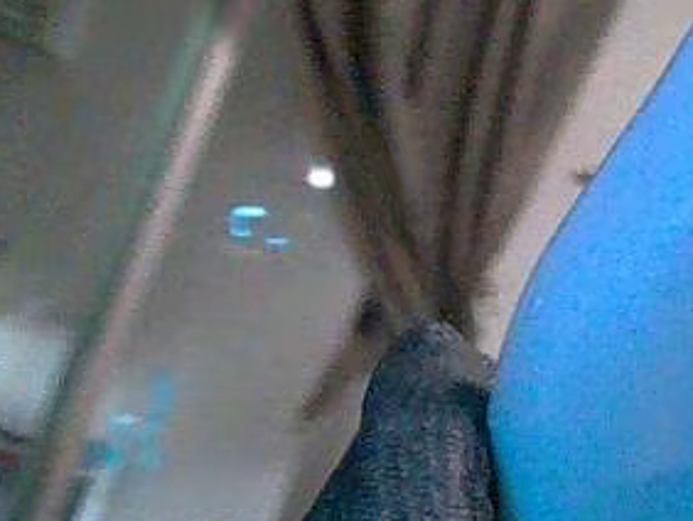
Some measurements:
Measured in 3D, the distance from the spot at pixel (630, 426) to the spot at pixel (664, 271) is 1.1cm.
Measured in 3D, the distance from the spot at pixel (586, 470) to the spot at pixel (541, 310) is 1.3cm.
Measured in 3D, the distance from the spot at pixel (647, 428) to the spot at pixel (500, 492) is 1.3cm.
